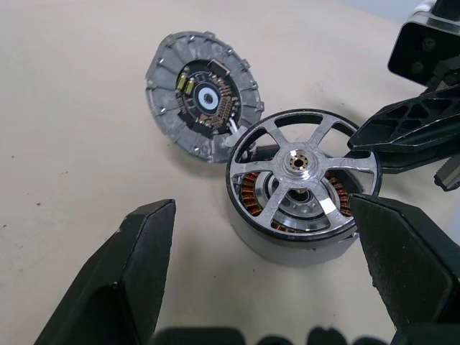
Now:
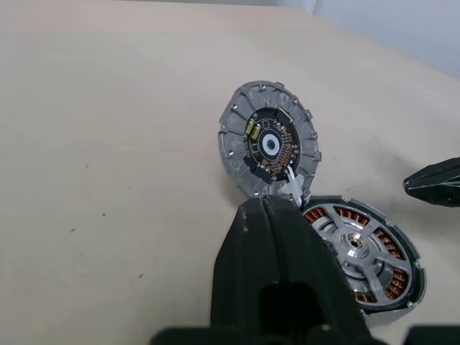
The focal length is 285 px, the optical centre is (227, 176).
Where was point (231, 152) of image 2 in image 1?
[163, 109]
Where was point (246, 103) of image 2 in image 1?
[174, 56]
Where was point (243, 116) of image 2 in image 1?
[172, 70]
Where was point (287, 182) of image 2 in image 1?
[230, 134]
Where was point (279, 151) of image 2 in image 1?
[218, 104]
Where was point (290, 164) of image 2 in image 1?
[231, 117]
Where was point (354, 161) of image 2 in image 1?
hidden
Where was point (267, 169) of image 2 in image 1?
[207, 124]
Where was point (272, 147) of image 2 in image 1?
[210, 101]
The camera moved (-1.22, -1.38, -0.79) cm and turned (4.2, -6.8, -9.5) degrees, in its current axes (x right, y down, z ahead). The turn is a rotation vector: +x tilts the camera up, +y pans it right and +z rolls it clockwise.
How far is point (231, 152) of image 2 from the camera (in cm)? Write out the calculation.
In image 1: (163, 109)
Lens distortion: small
Without the rotation = (163, 109) rotated by (-4.2, 6.8, 9.5) degrees = (208, 125)
Shift in y = 125 − 152 = -27 px
Pixels from centre = 125 − 176 = -51 px
Depth = (focal length × move down − pixels from centre × move ahead) ÷ shift = (285 × (-1.38) − (-51) × (-0.79)) ÷ (-27) = (-393.3 − 40.29) ÷ (-27) = -433.59 ÷ (-27) = 16.1 cm
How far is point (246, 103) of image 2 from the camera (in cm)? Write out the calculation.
In image 1: (174, 56)
Lens distortion: small
Without the rotation = (174, 56) rotated by (-4.2, 6.8, 9.5) degrees = (227, 77)
Shift in y = 77 − 103 = -26 px
Pixels from centre = 77 − 176 = -99 px
Depth = (focal length × move down − pixels from centre × move ahead) ÷ shift = (285 × (-1.38) − (-99) × (-0.79)) ÷ (-26) = (-393.3 − 78.21) ÷ (-26) = -471.51 ÷ (-26) = 18.1 cm
